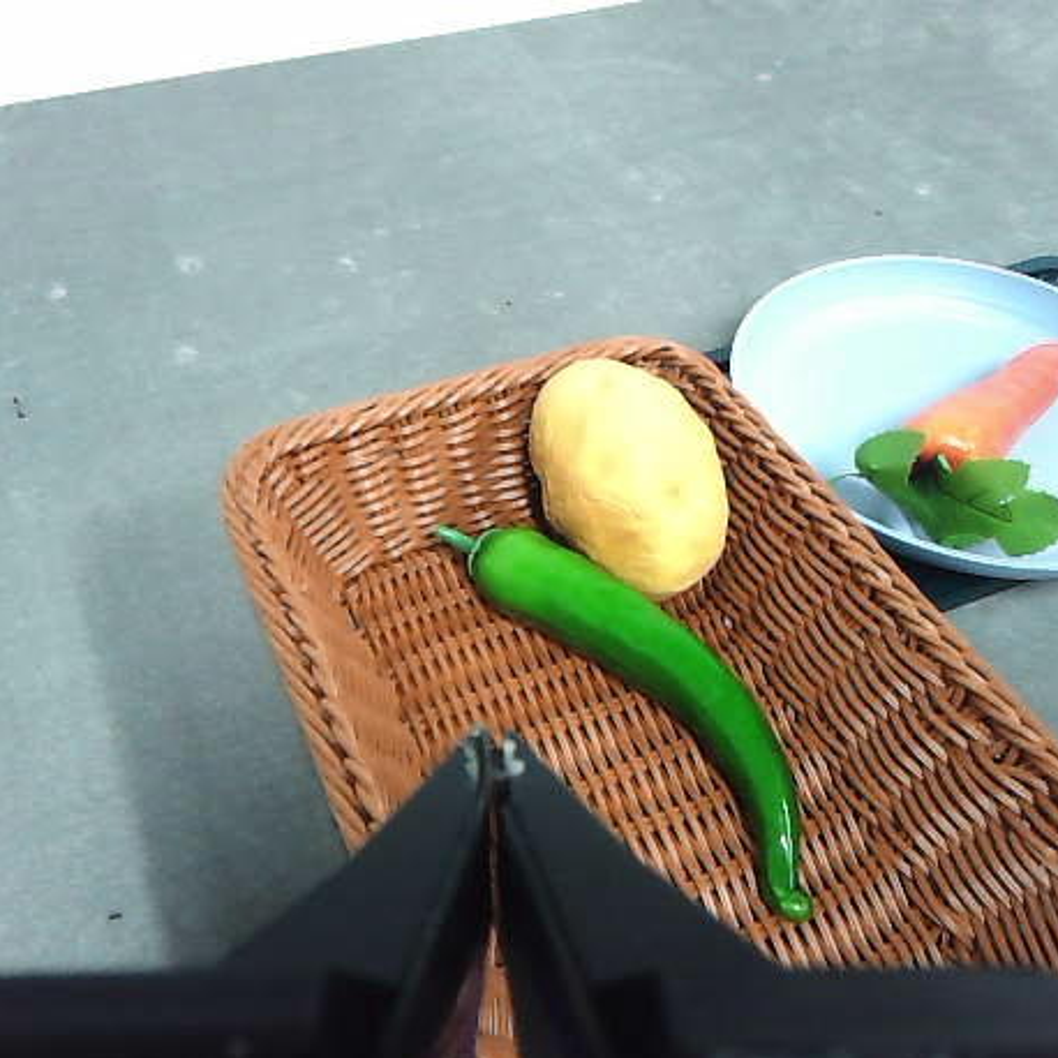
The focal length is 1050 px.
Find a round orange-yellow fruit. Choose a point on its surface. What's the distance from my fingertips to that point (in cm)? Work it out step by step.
Where the fingertips would meet: pixel (501, 808), depth ≈ 12.3 cm
Round orange-yellow fruit: pixel (627, 474), depth ≈ 36.0 cm
Forward = object depth − fingertip depth = 36.0 − 12.3 = 23.7 cm
Right of the fingertips ≈ 4.5 cm
Down from the fingertips ≈ -5.8 cm
Total distance = √(forward² + right² + down²) = √(23.7² + 4.5² + (-5.8)²) = 24.8 cm
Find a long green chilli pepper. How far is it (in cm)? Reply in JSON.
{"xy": [650, 659], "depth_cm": 35.1}
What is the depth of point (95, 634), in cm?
39.7
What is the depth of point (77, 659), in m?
0.39
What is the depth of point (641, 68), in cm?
71.4
